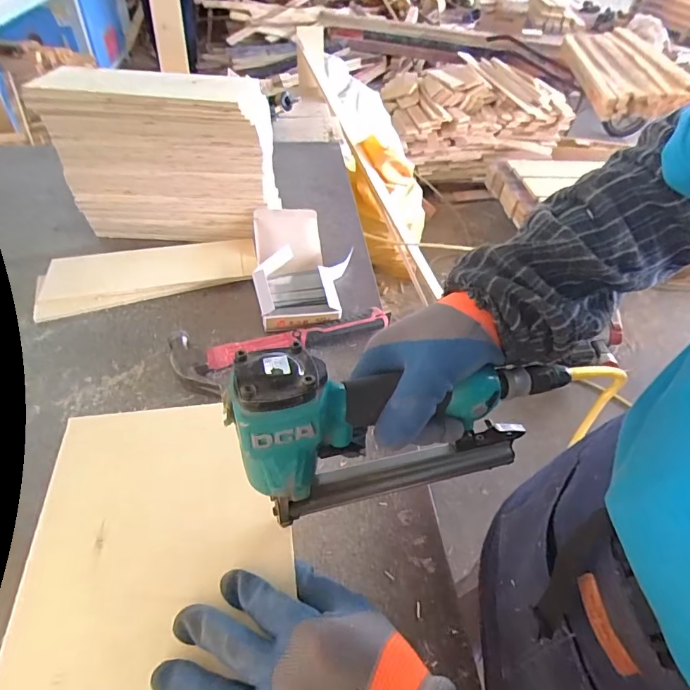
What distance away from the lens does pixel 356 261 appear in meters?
0.834

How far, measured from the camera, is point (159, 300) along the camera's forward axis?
0.749 metres

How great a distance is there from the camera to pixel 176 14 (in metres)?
1.477

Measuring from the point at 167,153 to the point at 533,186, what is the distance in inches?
74.68

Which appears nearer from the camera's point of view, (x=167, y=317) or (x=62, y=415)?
(x=62, y=415)

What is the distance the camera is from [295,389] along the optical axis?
270 mm

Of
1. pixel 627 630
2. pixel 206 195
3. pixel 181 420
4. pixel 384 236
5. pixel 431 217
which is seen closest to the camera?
pixel 627 630

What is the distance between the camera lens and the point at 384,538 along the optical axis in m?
0.499

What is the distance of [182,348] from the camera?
2.103 feet

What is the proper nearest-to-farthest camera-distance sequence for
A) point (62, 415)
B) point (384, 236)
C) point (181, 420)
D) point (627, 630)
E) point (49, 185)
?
point (627, 630) < point (181, 420) < point (62, 415) < point (49, 185) < point (384, 236)

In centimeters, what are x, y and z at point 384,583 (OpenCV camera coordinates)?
(4.1, 24.8, 46.5)

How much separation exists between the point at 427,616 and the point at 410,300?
158.9 cm

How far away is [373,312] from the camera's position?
719 mm

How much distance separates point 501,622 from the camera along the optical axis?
498mm

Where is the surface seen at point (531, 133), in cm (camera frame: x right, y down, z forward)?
(101.1, -114.8, 242.7)

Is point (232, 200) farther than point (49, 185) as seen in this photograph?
No

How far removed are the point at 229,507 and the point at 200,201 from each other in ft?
2.016

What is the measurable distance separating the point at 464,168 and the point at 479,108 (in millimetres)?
316

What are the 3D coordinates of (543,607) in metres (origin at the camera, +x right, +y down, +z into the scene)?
(0.155, 0.204, 0.348)

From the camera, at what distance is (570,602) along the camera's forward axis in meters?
0.340

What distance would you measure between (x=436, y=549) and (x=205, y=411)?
296mm

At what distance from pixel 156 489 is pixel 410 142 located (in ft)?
7.754

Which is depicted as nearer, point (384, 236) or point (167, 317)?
point (167, 317)
